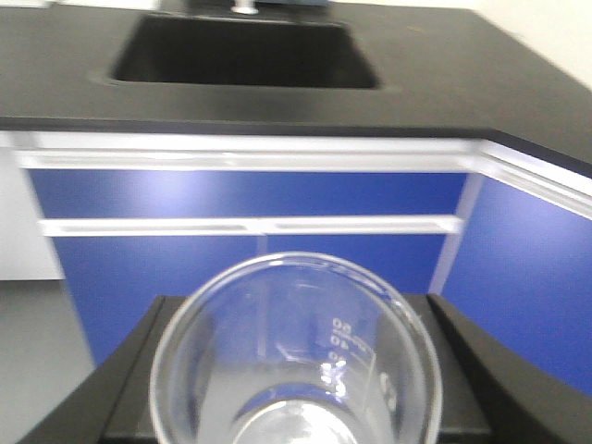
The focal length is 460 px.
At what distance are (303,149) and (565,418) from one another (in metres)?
0.75

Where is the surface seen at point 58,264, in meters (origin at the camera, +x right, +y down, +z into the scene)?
(-0.464, 0.111, 0.897)

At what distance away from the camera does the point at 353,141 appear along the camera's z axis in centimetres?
80.6

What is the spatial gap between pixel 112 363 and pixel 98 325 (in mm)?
1018

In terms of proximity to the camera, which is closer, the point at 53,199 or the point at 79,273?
the point at 53,199

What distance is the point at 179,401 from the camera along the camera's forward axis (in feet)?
0.29

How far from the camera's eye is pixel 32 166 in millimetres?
761

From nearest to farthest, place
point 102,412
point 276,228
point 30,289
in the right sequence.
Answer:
point 102,412
point 276,228
point 30,289

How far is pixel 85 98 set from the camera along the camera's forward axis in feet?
2.54

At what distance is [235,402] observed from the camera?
10.9 centimetres

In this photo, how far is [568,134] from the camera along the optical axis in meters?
0.79

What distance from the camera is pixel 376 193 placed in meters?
0.87

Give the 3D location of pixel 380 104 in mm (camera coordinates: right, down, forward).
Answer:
(154, -188, 848)

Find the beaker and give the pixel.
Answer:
[294,319]

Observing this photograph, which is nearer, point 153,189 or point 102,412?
point 102,412

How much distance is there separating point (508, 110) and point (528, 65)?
0.27 m

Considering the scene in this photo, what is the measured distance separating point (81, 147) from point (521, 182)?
74.2cm

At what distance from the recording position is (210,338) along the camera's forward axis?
0.11 metres
